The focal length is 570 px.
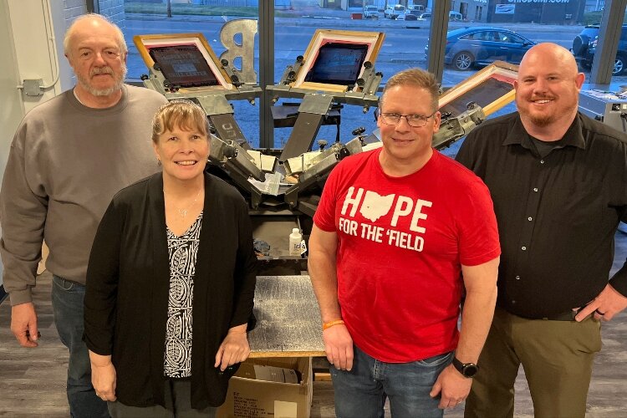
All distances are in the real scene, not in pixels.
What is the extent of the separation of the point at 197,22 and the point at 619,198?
4.73 meters

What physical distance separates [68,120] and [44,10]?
2.33 m

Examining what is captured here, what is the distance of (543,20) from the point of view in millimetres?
5801

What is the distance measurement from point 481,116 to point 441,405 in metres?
1.26

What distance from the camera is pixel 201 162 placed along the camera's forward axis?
1.54 meters

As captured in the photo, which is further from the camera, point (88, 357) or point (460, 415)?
point (460, 415)

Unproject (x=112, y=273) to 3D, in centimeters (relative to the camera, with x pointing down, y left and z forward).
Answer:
(18, 55, 154)

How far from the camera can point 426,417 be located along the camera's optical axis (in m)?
1.64

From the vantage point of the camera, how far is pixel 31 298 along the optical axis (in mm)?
1989

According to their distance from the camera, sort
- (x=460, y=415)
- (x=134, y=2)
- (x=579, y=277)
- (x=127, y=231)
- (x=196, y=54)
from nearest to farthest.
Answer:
(x=127, y=231) → (x=579, y=277) → (x=460, y=415) → (x=196, y=54) → (x=134, y=2)

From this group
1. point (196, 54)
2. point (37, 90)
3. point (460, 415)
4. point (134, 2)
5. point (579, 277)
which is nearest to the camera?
point (579, 277)

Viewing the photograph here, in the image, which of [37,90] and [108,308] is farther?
[37,90]

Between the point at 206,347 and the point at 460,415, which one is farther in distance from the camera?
the point at 460,415

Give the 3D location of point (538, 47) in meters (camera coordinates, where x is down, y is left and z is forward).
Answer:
(-0.51, -0.72, 1.80)

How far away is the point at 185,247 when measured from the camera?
5.08ft

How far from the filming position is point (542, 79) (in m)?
1.76

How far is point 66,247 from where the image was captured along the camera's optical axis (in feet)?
6.31

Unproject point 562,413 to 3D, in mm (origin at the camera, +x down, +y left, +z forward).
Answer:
(684, -832, 1896)

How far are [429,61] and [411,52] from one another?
6.20 ft

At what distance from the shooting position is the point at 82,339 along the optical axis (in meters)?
1.81

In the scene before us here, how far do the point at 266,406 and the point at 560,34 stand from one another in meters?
5.54

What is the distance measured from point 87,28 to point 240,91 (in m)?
1.33

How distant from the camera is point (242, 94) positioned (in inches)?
124
